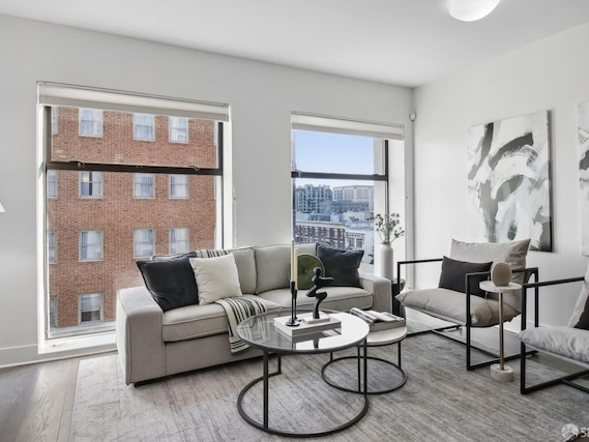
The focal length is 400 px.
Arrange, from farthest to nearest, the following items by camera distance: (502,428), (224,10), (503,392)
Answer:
(224,10), (503,392), (502,428)

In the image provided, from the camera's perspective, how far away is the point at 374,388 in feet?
8.12

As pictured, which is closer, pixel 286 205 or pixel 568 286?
pixel 568 286

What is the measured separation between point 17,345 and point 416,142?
436cm

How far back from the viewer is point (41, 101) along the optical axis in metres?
3.07

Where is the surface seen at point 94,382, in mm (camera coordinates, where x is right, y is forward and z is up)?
(-1334, 2678, -1078)

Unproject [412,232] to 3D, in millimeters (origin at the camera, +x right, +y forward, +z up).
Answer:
(1424, 4781, -137)

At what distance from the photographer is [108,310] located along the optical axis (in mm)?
3471

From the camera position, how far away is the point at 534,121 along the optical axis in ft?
11.3

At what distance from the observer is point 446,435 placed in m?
1.96

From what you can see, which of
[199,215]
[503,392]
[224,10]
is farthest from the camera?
[199,215]

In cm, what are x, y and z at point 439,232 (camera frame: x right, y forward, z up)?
(163, 444, -13)

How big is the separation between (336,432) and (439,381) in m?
0.91

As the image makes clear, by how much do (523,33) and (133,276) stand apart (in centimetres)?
390

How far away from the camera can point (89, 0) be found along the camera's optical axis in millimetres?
2743

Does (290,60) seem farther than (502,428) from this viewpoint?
Yes

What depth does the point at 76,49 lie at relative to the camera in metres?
3.16

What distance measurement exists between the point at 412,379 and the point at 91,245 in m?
2.74

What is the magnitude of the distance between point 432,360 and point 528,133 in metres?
2.18

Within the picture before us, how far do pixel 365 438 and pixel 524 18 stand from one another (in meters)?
3.12

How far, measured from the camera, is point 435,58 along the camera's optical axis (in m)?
3.80

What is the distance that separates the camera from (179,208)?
3717mm

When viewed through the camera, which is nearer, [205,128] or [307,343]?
[307,343]
